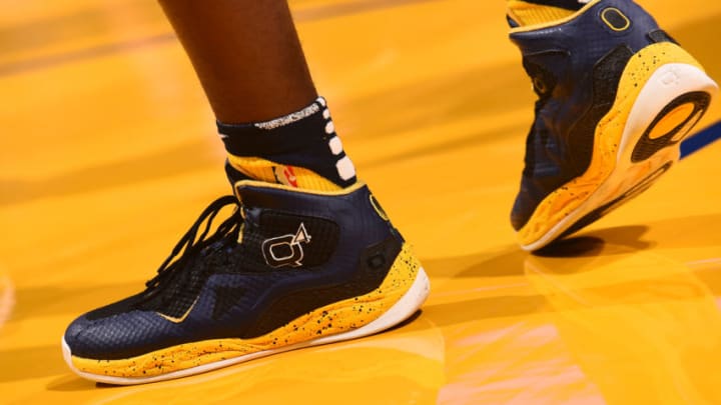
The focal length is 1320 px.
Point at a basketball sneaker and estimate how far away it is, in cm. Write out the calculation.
Pixel: (254, 288)
Endpoints: (65, 351), (402, 237)
Apparent size = √((402 − 65)² + (351 − 237)²) = 356 px
Physical size ≈ 30.2 cm
Depth = focal length × physical size ÷ apparent size = 1320 × 30.2 ÷ 356 = 112.0 cm
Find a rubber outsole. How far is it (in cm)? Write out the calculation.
Pixel: (362, 331)
Endpoints: (76, 373), (425, 298)
Apparent size = √((425 − 76)² + (373 − 298)²) = 357 px
Physical size ≈ 30.3 cm
Depth = focal length × physical size ÷ apparent size = 1320 × 30.3 ÷ 357 = 112.0 cm
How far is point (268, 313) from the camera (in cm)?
112.3
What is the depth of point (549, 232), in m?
1.198
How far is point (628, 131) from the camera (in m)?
1.100
